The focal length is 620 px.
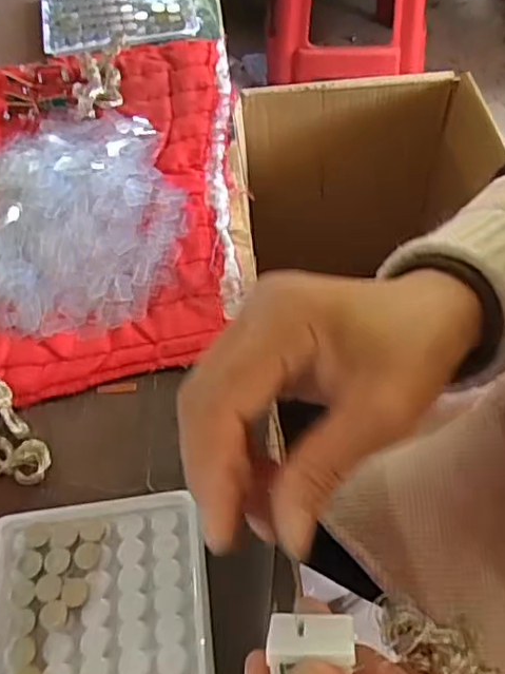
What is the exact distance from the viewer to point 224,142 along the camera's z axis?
44.9cm

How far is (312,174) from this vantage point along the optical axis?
91.7cm

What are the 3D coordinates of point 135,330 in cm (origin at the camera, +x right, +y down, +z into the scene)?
(-6.9, -0.4, 37.0)

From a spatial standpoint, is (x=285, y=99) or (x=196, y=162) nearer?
(x=196, y=162)

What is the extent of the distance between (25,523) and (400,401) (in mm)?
189

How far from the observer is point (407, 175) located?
36.90 inches

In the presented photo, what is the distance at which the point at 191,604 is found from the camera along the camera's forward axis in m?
0.28

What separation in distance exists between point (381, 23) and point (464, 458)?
172.4 centimetres

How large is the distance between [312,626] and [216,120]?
0.37 m

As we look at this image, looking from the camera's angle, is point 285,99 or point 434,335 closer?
point 434,335

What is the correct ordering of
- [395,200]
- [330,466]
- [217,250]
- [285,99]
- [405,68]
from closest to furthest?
1. [330,466]
2. [217,250]
3. [285,99]
4. [395,200]
5. [405,68]

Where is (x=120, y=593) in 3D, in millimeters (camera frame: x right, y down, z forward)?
(-58, 114, 283)

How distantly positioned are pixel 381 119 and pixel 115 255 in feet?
1.96

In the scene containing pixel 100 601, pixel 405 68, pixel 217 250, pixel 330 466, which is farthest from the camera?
pixel 405 68

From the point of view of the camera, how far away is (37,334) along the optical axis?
37.1cm

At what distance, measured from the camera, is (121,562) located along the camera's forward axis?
0.951 feet

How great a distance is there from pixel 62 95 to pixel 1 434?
27.7 centimetres

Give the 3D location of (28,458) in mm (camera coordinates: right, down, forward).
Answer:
(-117, 63, 334)

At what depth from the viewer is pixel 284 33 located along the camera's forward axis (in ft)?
4.71

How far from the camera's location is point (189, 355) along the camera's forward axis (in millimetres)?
360

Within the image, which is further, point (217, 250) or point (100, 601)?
point (217, 250)

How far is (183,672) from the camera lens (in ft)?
0.87

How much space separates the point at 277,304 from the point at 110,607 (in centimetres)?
16.3
